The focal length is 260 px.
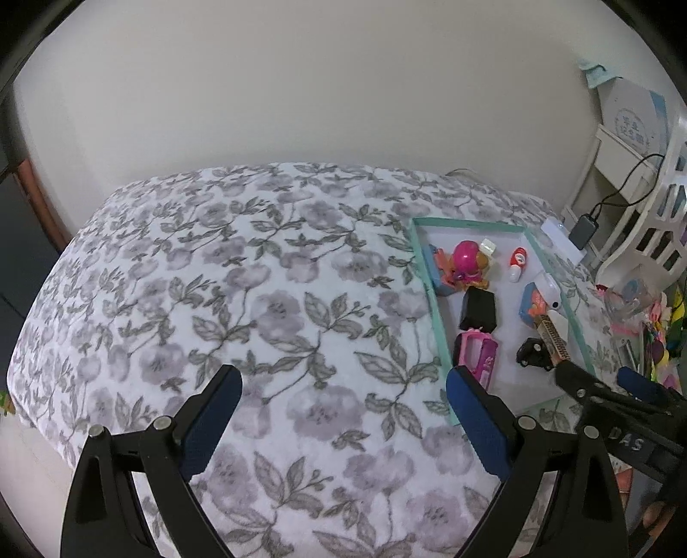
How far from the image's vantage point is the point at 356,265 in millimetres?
357

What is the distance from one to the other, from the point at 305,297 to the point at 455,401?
24.7 centimetres

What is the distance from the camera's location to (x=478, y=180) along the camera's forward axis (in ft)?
1.774

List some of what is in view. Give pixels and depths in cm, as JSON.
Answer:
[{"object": "soft floral blanket", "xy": [266, 309], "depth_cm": 31.3}, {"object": "plain cream wall", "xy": [301, 86], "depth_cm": 42.1}]

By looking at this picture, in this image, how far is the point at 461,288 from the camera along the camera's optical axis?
32.5 cm

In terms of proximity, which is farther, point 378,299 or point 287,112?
point 287,112

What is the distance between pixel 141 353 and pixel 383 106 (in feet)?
2.020

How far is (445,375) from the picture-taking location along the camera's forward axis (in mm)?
260

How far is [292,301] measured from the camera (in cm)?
32.1

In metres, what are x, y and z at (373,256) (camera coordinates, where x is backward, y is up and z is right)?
(-0.366, 0.054, 0.044)

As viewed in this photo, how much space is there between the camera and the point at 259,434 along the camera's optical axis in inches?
8.92

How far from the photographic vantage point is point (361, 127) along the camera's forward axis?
0.489m

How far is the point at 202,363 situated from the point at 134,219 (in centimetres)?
43.8

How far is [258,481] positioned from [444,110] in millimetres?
685

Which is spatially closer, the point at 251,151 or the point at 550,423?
the point at 550,423

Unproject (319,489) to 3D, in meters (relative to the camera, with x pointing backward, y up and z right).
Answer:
(-0.196, -0.182, -0.021)

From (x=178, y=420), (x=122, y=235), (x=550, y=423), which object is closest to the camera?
(x=178, y=420)

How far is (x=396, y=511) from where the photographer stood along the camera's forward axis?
181 millimetres
